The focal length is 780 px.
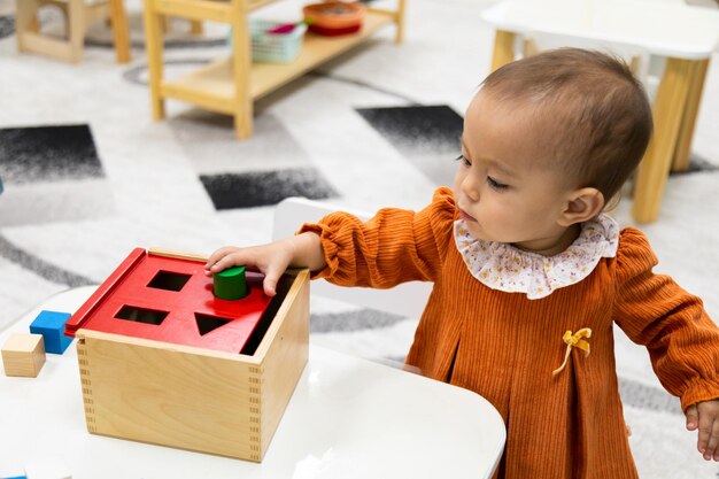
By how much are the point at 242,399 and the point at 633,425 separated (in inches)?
37.9

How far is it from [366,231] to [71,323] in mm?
330

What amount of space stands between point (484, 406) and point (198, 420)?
0.29m

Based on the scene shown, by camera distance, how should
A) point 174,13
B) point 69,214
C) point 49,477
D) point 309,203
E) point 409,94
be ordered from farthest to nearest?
point 409,94
point 174,13
point 69,214
point 309,203
point 49,477

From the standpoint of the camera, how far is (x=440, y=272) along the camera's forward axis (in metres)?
0.90

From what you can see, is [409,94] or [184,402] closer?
[184,402]

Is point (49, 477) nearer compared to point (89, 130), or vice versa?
point (49, 477)

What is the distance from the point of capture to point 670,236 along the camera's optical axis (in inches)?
79.2

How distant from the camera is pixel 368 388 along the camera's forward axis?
0.81 m

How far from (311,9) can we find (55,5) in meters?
0.99

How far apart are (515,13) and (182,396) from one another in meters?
1.58

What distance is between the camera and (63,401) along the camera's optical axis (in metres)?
0.77

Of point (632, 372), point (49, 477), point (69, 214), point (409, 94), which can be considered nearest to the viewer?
point (49, 477)

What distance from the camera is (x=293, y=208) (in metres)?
1.04

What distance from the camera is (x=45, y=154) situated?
221 cm

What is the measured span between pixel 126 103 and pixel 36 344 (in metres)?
1.92

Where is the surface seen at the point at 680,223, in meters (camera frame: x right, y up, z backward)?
(0.86, 0.04, -2.08)

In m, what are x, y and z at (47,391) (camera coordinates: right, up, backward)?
(-0.31, -0.15, -0.78)

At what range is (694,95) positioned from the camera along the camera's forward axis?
2238mm

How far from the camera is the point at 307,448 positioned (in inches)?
28.7

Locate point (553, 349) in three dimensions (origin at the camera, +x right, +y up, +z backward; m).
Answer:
(0.21, -0.12, -0.83)

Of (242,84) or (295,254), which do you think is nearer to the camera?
(295,254)

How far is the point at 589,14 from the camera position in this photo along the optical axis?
211cm
